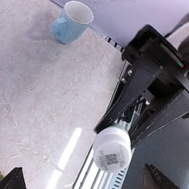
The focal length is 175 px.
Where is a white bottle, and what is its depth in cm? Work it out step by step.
Pixel: (112, 148)
Edges: (93, 149), (130, 147)
Size in pixels = sqrt((130 - 93)^2 + (149 - 147)^2) = 37 px
True size ≈ 2.4 cm
Depth = focal length * true size / size in pixels = 175 * 2.4 / 37 = 11.4 cm
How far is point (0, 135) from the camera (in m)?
0.342
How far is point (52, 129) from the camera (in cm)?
40.0
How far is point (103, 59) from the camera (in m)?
0.548
